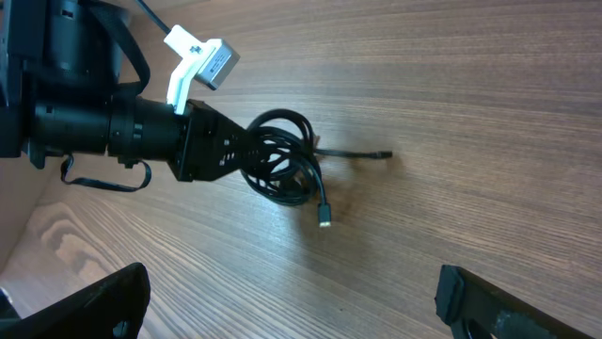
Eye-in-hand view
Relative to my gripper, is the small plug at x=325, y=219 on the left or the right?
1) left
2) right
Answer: 2) right
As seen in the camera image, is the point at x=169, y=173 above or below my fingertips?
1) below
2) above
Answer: 2) above
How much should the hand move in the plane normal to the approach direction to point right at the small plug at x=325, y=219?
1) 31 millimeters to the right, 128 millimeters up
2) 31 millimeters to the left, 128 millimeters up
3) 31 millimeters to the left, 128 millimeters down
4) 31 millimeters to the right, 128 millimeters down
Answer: 4) 31 millimeters to the right, 128 millimeters down
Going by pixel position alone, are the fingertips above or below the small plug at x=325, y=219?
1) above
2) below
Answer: 2) below
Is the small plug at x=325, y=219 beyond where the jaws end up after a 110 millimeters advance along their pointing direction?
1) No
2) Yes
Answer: 2) Yes
